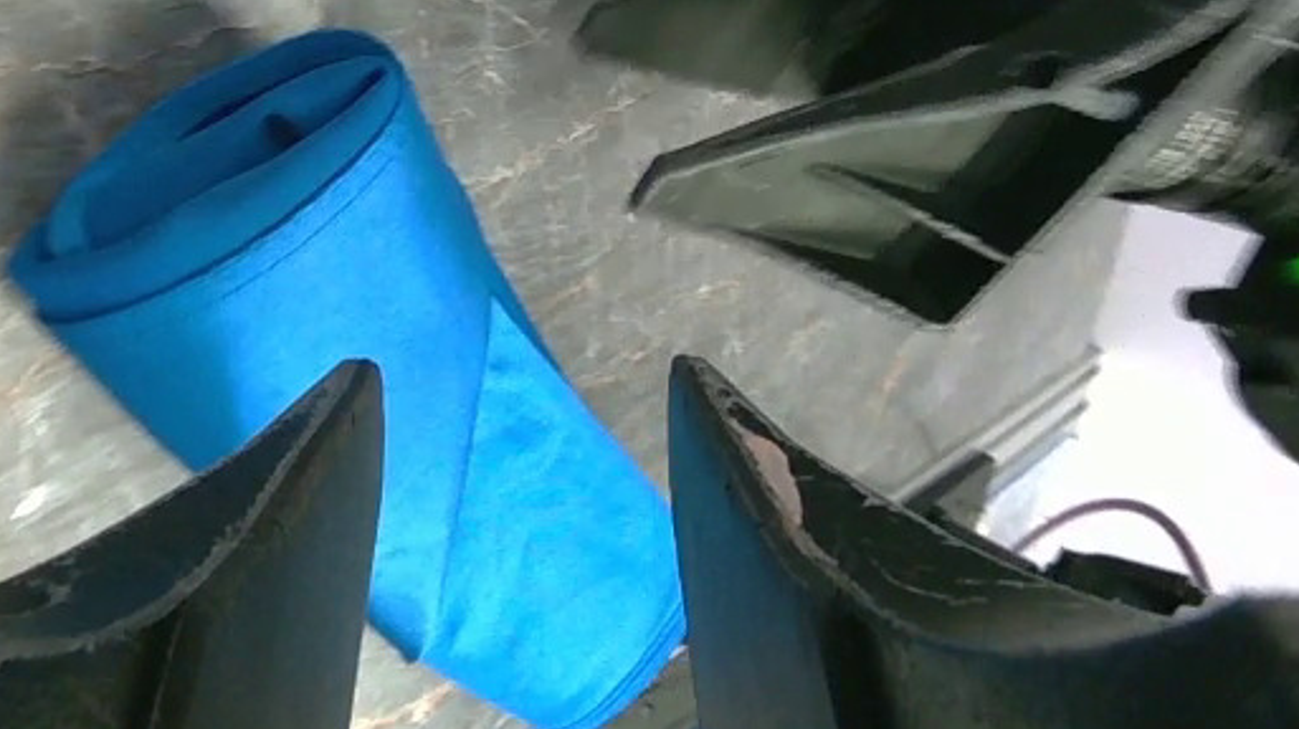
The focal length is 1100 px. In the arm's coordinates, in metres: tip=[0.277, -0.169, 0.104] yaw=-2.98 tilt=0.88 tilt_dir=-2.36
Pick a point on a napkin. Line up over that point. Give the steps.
Napkin: at (307, 221)
Where the gripper would land: (288, 250)
Offset right in the image ≈ 0.004 m
Offset up in the image ≈ 0.004 m
Image right, in the arm's axes = (cos(yaw), sin(yaw)) = (cos(-2.98), sin(-2.98)) = (-0.987, -0.161)
Image up, in the arm's axes = (-sin(yaw), cos(yaw)) = (0.161, -0.987)
Move = offset right × image right + offset up × image up = 0.004 × (-0.987, -0.161) + 0.004 × (0.161, -0.987) = (-0.003, -0.005) m
Goal = tip + move = (0.277, -0.169) + (-0.003, -0.005) = (0.274, -0.174) m
Distance to move = √((-0.003)² + (-0.005)²) = 0.006 m
Lined up before the move (within 0.02 m)? 0.006 < 0.02, so yes
